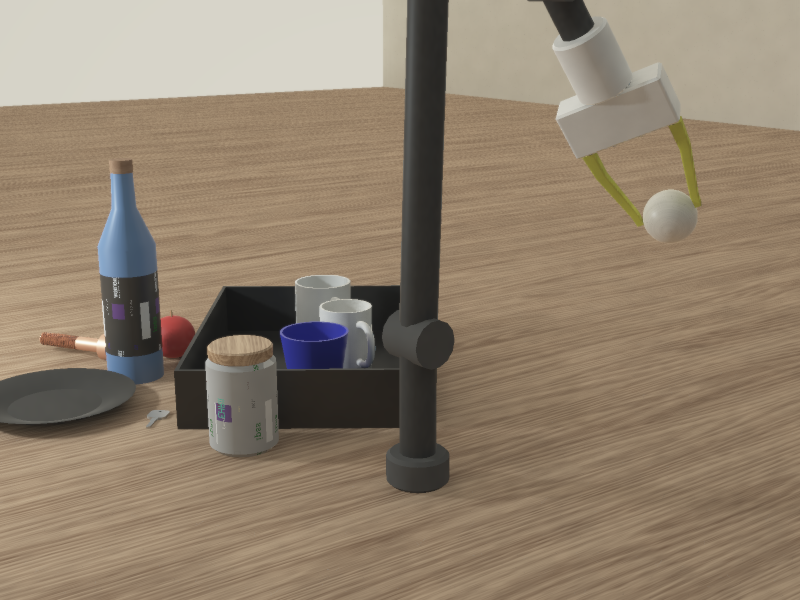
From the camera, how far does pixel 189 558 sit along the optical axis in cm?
98.8

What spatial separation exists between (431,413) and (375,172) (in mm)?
2233

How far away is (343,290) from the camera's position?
154.8 cm

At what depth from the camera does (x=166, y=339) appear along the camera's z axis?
1.519 m

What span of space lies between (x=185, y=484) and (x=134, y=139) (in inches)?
125.42

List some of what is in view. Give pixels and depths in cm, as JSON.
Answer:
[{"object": "ball", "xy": [670, 216], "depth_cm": 129.3}, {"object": "cup", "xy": [314, 350], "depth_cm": 134.3}]

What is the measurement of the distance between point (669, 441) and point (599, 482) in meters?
0.151

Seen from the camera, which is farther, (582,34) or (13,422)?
(13,422)

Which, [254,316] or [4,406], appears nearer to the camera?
[4,406]

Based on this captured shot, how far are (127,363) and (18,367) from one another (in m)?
0.193

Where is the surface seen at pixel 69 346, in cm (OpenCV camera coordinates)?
(-48.4, 6.8, 155.6)

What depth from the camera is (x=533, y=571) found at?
0.964 meters

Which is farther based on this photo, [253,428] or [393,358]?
[393,358]

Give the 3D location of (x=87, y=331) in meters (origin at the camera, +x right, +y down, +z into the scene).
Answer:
(-0.494, 0.050, 1.679)

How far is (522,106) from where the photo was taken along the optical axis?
17.829 ft

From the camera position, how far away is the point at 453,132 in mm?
4320

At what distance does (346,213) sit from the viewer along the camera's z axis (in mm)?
2633

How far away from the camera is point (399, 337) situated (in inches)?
42.86
